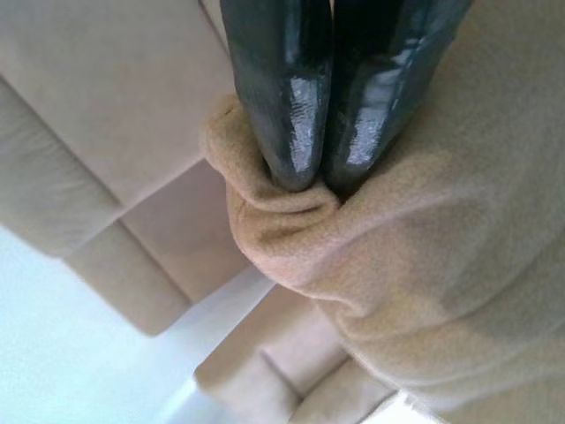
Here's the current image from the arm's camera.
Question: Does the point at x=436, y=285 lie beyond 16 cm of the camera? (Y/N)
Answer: N.

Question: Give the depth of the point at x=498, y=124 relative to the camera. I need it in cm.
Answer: 8.3 cm.

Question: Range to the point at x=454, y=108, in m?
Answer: 0.082 m.

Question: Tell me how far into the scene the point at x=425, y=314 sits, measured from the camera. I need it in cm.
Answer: 10.8 cm.

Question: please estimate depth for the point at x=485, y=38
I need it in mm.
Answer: 79 mm.

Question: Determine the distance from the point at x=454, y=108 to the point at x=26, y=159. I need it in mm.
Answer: 786 mm.

